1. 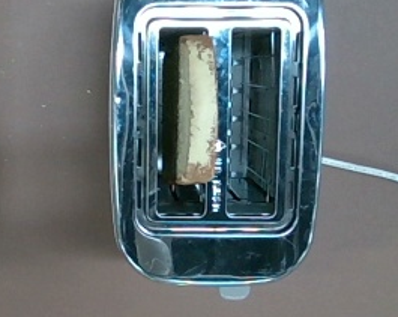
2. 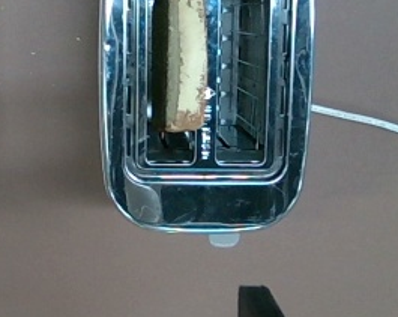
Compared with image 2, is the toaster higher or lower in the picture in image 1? Lower.
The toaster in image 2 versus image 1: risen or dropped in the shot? Risen.
